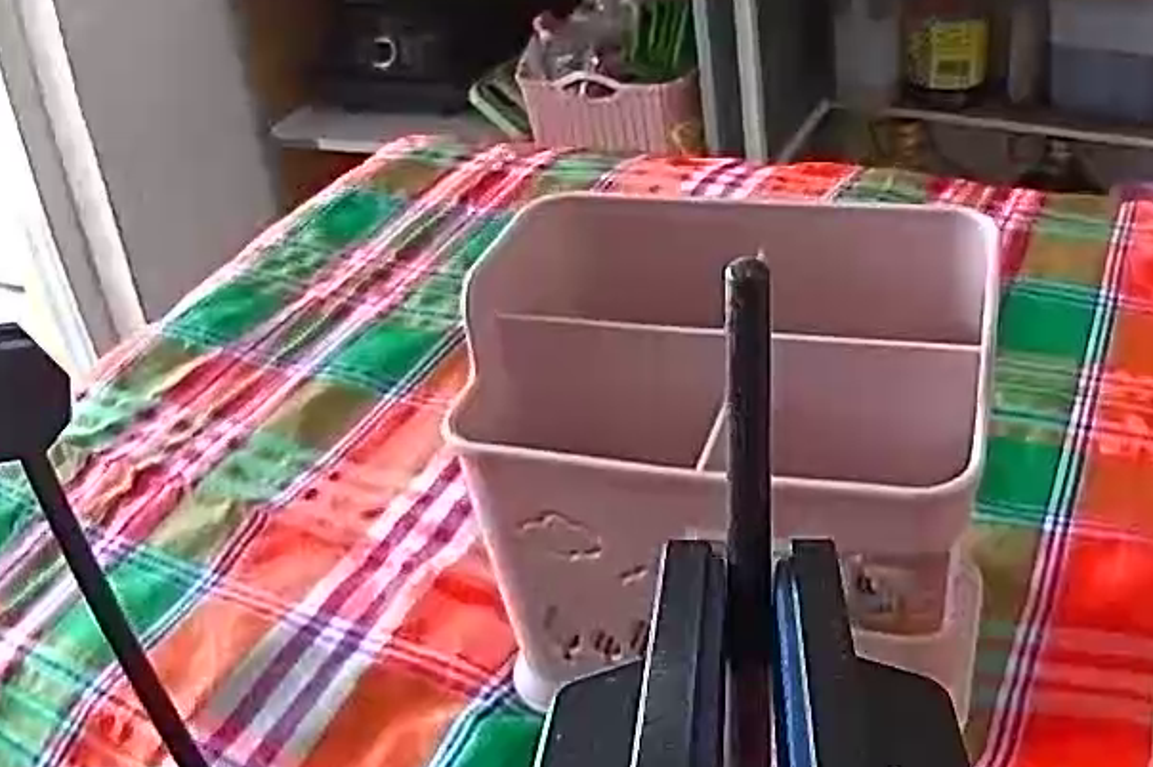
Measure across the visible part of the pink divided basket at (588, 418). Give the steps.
Real size ~ 14.8 cm
Edge pixels: (454, 447), (982, 466)
Apparent size = sqrt((982 - 454)**2 + (466 - 447)**2) = 528 px
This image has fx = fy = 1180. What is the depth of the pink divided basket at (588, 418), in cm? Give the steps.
Depth = focal length * real size / apparent size = 1180 * 14.8 / 528 = 33.1 cm
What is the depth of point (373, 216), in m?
0.68
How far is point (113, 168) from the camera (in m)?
1.37
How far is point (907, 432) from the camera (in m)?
0.33
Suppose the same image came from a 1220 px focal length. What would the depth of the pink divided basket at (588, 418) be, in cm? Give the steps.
Depth = focal length * real size / apparent size = 1220 * 14.8 / 528 = 34.2 cm
